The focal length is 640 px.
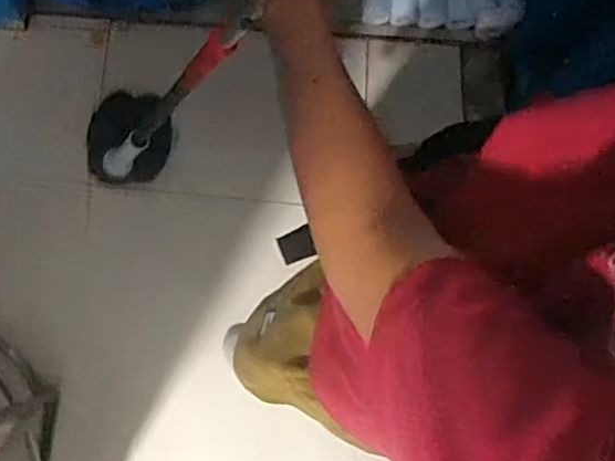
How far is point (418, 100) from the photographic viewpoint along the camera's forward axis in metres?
1.640

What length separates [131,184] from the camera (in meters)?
1.371

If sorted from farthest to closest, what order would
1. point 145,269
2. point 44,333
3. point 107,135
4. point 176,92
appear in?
point 145,269 → point 44,333 → point 107,135 → point 176,92

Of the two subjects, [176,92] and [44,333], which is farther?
[44,333]

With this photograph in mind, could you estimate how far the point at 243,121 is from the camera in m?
1.366

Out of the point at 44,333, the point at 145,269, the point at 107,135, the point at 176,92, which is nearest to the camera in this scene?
the point at 176,92

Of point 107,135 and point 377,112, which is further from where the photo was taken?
point 377,112

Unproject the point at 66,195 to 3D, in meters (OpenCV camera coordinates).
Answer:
(-0.619, -0.089, 1.556)

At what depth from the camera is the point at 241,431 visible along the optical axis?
1.618m

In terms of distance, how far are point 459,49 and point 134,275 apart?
986 millimetres

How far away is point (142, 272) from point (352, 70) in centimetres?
73.5

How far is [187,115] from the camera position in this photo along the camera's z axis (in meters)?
1.338

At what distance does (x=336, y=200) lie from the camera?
37.2cm

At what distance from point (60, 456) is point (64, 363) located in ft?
0.652

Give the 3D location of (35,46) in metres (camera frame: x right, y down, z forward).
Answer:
(-0.680, -0.460, 1.483)

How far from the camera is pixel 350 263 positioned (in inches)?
13.58

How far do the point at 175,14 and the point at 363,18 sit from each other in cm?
46.7

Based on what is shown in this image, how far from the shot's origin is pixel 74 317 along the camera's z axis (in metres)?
1.477

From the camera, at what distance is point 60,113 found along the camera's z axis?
61.10 inches

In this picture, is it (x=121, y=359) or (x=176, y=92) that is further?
(x=121, y=359)

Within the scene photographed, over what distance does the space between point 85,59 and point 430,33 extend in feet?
2.845

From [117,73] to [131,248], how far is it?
0.458m

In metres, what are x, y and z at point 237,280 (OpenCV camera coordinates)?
(-0.191, 0.129, 1.674)
